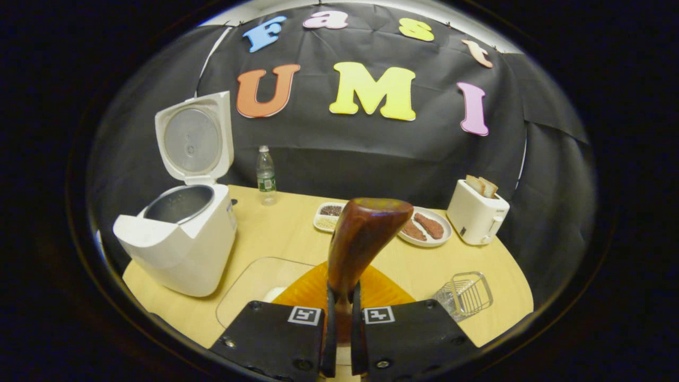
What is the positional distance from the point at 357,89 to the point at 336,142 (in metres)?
0.29

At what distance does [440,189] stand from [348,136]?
49.6 centimetres

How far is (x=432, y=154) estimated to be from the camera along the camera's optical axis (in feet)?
2.13

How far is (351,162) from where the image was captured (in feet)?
2.30

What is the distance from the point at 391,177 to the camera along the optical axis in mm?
707

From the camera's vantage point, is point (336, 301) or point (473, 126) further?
point (473, 126)

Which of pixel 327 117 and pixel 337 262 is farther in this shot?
pixel 327 117

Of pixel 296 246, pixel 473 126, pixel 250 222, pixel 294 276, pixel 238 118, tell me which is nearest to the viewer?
pixel 294 276

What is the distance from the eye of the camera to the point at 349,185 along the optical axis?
737mm

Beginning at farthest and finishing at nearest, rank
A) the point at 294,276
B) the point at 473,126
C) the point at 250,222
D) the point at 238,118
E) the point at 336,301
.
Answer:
1. the point at 238,118
2. the point at 473,126
3. the point at 250,222
4. the point at 294,276
5. the point at 336,301

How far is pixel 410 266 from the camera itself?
35.3 cm

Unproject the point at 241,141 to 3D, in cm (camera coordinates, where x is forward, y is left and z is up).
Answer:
(69.3, 48.2, 29.0)

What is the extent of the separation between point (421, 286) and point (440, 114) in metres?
0.74

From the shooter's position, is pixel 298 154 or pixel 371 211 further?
pixel 298 154

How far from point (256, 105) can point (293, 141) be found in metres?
0.29

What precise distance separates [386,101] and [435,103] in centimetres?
23.1

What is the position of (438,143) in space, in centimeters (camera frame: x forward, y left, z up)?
(62.8, -42.9, 25.3)

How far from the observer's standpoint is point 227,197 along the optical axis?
0.33 meters

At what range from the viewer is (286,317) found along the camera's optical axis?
0.06m

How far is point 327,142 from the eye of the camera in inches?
26.83

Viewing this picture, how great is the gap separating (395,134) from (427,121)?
0.550ft

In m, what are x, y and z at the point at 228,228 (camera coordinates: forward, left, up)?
(0.322, 0.256, -0.089)

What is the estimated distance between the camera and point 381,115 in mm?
627
